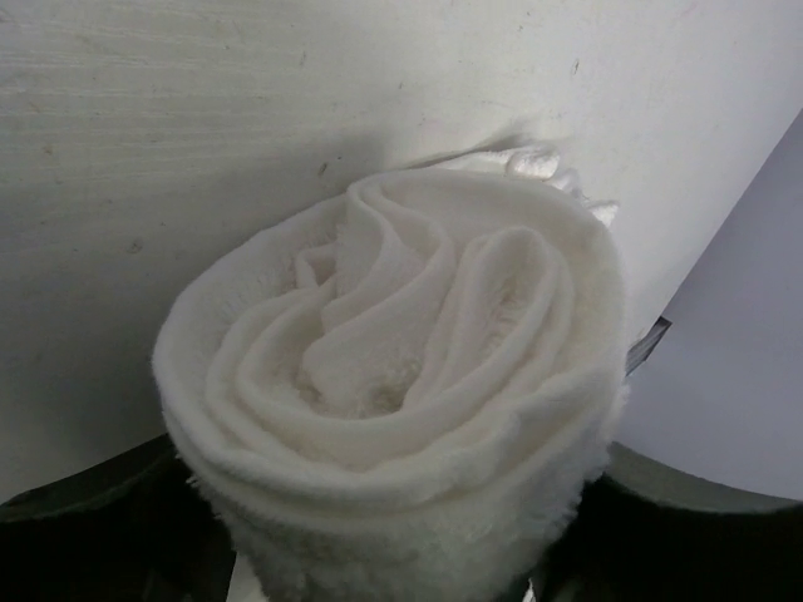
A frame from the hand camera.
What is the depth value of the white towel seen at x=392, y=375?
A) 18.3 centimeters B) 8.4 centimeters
B
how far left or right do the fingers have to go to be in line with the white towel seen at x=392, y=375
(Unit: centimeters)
right: 0.5 centimeters
